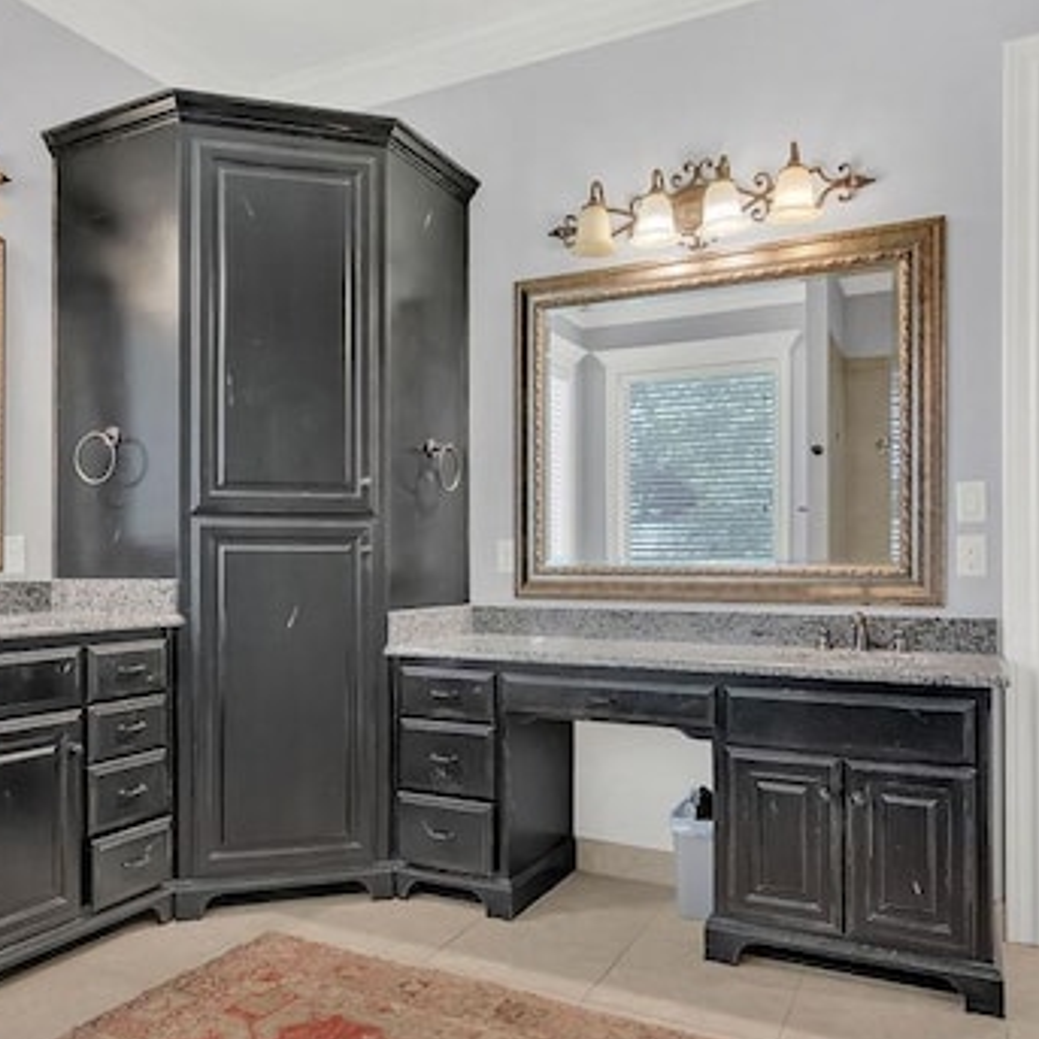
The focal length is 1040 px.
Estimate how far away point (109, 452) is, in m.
3.36
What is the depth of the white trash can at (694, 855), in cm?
312.3
